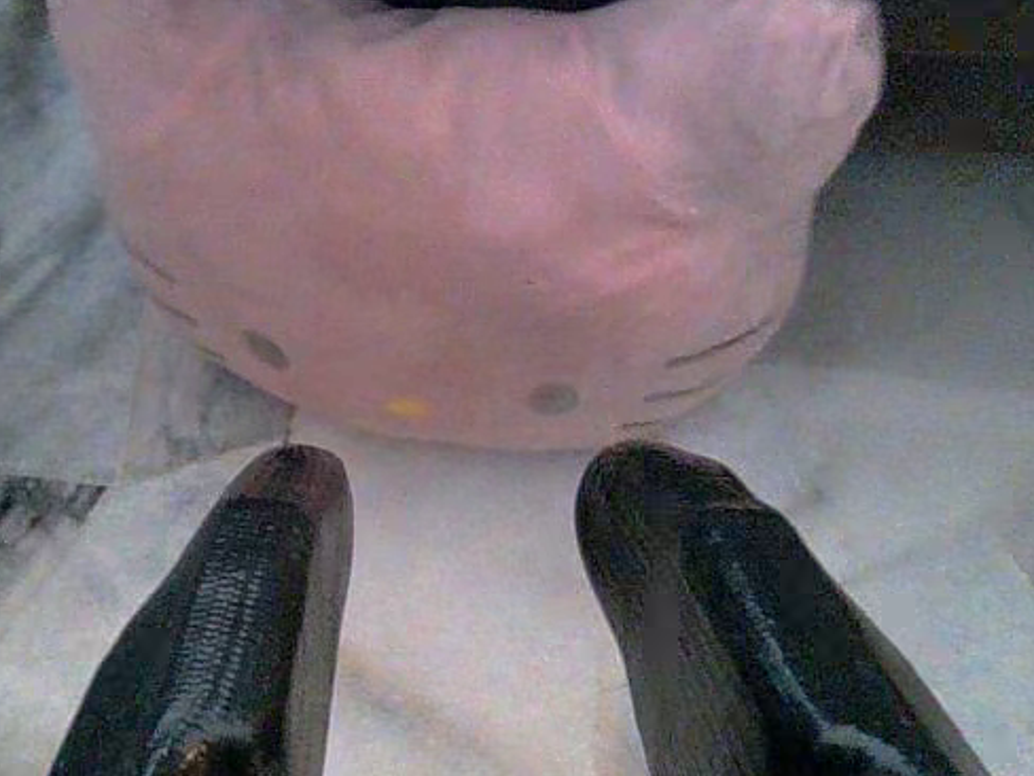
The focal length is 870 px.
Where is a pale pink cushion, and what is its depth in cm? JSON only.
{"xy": [479, 227], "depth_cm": 41.2}
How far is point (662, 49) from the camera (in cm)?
35.1
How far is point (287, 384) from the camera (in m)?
0.605
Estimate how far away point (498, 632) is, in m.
0.636
